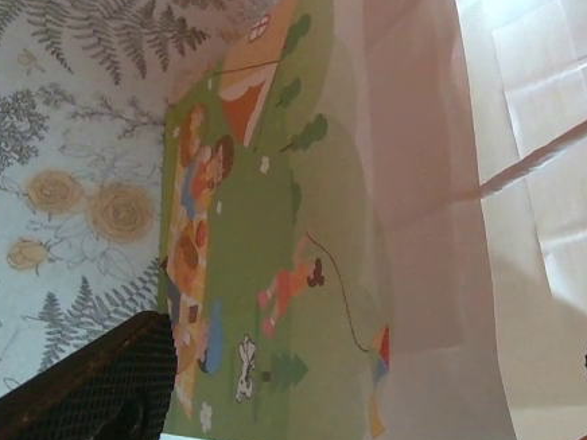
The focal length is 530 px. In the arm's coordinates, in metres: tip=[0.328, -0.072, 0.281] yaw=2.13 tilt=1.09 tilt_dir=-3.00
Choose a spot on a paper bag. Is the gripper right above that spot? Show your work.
Paper bag: pixel (463, 347)
Going straight down, the gripper lands at: (78, 397)
Offset right in the picture ≈ 0.045 m
Offset up in the picture ≈ 0.005 m
Picture right, in the arm's axes = (cos(yaw), sin(yaw)) = (cos(2.13), sin(2.13)) = (-0.531, 0.848)
Picture up, in the arm's axes = (-sin(yaw), cos(yaw)) = (-0.848, -0.531)
Move = offset right · picture right + offset up · picture up = 0.045 · (-0.531, 0.848) + 0.005 · (-0.848, -0.531) = (-0.028, 0.036) m
Target = tip + move = (0.328, -0.072) + (-0.028, 0.036) = (0.300, -0.036) m
Length of the move = √((-0.028)² + 0.036²) = 0.046 m
Lined up (within 0.02 m)? 0.046 ≥ 0.02, so no
